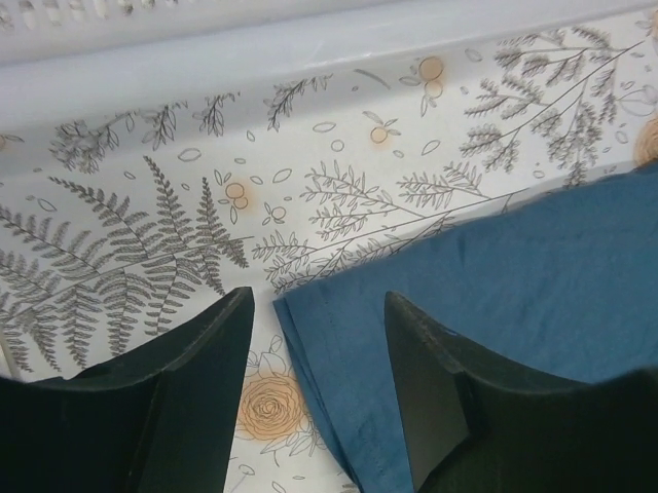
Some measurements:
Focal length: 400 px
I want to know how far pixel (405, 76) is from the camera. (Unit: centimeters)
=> About 20.2 cm from the camera.
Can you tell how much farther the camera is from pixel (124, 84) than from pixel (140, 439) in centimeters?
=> It's 11.9 cm deeper.
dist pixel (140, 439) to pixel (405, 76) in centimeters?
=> approx 19.6 cm
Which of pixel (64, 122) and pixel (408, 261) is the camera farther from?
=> My answer is pixel (408, 261).
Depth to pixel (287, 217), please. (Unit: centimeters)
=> 20.7 cm.
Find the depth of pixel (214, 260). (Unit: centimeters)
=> I'd say 20.5 cm.
